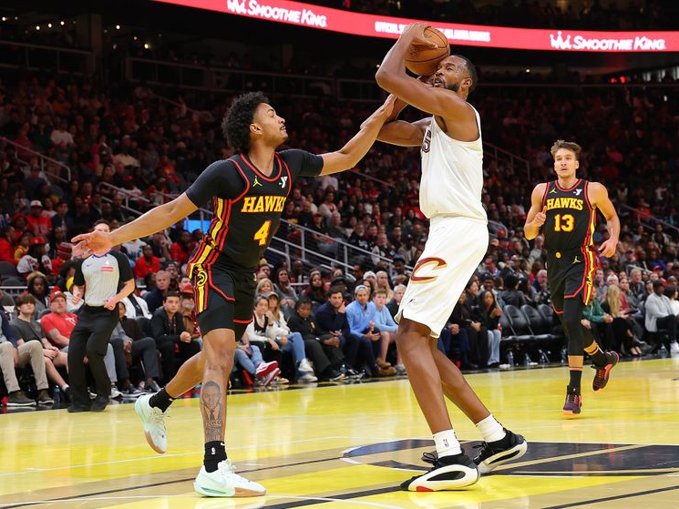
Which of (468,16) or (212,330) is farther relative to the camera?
(468,16)

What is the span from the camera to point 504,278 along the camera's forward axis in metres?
18.6

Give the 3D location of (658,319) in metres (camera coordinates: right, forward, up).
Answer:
(6.04, 19.06, -1.23)

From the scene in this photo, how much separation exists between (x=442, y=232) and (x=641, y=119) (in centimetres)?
2864

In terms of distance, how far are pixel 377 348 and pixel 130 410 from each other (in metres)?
5.43

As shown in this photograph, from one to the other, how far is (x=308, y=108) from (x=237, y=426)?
62.7 ft

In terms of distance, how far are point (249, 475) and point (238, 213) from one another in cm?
147

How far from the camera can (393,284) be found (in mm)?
17955

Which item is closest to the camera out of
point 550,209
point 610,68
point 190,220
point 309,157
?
point 309,157

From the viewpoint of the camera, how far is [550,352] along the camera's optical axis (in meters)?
17.9

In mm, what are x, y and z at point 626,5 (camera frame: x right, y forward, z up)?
(10238, 35898, 8873)

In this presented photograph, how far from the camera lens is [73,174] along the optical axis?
18614 millimetres

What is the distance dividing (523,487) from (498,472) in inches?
24.9

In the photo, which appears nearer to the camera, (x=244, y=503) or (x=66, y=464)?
(x=244, y=503)

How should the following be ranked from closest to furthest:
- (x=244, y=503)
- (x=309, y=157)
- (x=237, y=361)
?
(x=244, y=503) < (x=309, y=157) < (x=237, y=361)

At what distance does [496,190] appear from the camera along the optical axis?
86.5 feet

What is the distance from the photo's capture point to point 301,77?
28076mm

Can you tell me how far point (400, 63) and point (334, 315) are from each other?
370 inches

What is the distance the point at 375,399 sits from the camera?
10.8 metres

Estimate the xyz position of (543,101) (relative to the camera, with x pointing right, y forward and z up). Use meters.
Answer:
(6.47, 31.91, 4.85)

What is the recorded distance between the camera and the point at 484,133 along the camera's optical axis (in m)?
30.1

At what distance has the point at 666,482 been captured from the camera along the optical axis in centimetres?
487

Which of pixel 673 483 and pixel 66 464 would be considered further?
pixel 66 464
